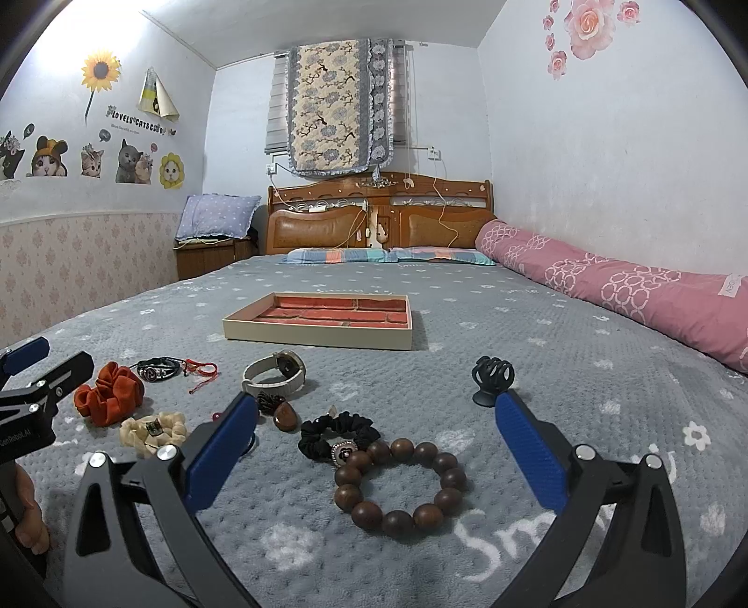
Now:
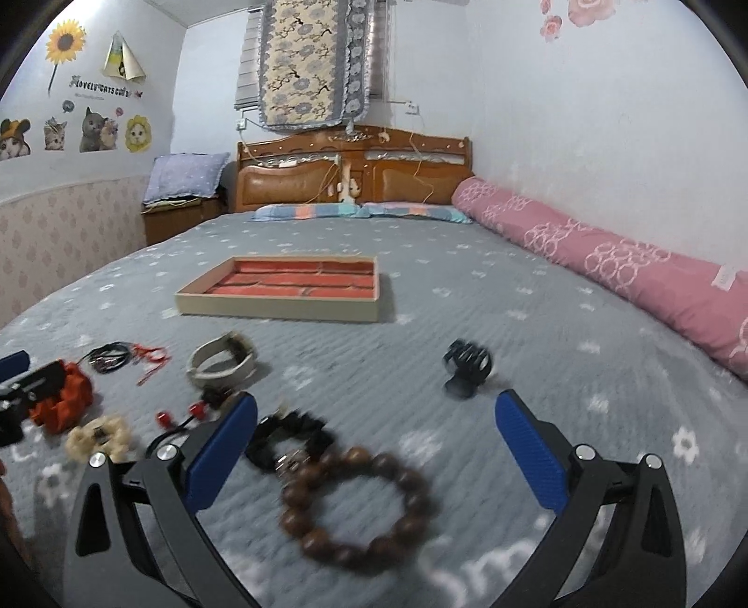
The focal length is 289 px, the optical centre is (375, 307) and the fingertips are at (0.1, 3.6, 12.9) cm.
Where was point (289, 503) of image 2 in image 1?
[341, 481]
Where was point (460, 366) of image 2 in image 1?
[486, 380]
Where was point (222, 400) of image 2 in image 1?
[273, 406]
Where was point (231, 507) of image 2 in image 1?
[286, 488]
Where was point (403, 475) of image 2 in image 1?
[441, 459]
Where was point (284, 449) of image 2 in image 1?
[335, 442]
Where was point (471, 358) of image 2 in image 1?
[495, 370]
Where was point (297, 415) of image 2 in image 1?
[348, 414]
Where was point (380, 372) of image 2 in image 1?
[416, 388]
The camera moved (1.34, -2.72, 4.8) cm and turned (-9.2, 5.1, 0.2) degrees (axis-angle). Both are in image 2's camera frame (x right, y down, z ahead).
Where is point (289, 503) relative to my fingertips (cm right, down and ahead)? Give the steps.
Match in image 1: (341, 481)
Lens distortion: too large to triangulate
Estimated depth ≈ 13.9 cm
Right of the camera ≈ -5.2 cm
Down from the camera ≈ 11.8 cm
Offset = (right, down, depth) − fingertips = (-5.2, 11.8, 13.9) − (0.1, 3.6, 12.9) = (-5.3, 8.2, 1.0) cm
Between the fingers? no
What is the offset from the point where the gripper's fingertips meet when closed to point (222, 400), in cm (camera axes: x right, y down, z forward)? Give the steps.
Match in image 1: (273, 406)
Lens distortion: too large to triangulate
Estimated depth ≈ 22.8 cm
Right of the camera ≈ -14.0 cm
Down from the camera ≈ 8.6 cm
Offset = (right, down, depth) − fingertips = (-14.0, 8.6, 22.8) − (0.1, 3.6, 12.9) = (-14.1, 5.0, 9.9) cm
Between the fingers? no
